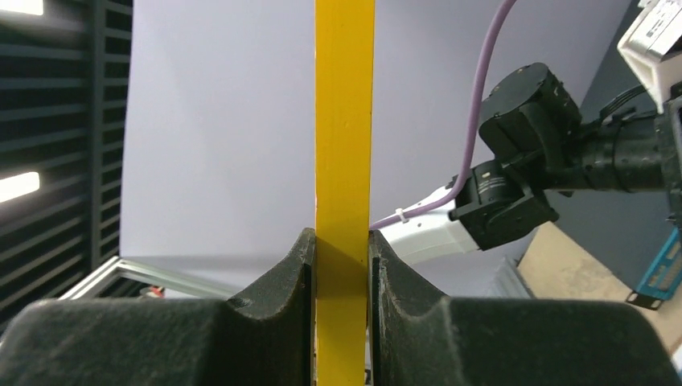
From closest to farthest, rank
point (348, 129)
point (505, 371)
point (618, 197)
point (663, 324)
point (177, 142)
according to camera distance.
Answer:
point (505, 371) → point (348, 129) → point (663, 324) → point (618, 197) → point (177, 142)

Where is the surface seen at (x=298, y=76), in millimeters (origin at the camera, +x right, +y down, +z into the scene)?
(-98, -245, 698)

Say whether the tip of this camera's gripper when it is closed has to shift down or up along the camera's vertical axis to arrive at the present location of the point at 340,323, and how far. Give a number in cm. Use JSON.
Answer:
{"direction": "down", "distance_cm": 3.4}

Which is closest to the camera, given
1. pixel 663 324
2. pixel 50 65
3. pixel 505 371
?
pixel 505 371

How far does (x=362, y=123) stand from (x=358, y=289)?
0.204 ft

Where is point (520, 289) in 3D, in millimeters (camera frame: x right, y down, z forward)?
(360, 187, 722)

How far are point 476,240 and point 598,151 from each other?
131 millimetres

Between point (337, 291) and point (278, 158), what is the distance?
0.661 meters

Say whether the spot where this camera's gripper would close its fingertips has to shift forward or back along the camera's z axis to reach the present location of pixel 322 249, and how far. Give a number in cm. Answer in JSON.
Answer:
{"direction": "back", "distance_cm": 1.9}

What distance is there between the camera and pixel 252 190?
800 mm

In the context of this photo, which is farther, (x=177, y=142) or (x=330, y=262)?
(x=177, y=142)

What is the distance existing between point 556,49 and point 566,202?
0.963 ft

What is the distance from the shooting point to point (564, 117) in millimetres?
276

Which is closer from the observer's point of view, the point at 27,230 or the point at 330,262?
the point at 330,262

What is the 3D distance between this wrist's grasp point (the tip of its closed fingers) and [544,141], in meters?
0.213

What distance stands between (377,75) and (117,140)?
3.036m

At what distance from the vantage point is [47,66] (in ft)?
7.665

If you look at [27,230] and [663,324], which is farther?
[27,230]

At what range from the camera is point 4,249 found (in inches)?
93.38

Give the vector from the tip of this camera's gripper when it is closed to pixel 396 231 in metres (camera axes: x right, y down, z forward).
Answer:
(0.056, 0.021, 0.242)

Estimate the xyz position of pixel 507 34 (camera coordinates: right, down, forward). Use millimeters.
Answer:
(297, -306, 645)

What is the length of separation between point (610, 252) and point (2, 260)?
3.369 m

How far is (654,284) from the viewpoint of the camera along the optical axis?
415mm

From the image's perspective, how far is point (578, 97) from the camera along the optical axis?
67.8 cm

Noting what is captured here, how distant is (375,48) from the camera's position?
669 mm

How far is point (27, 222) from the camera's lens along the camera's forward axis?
2.417 meters

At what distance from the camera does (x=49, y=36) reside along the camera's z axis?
7.593 feet
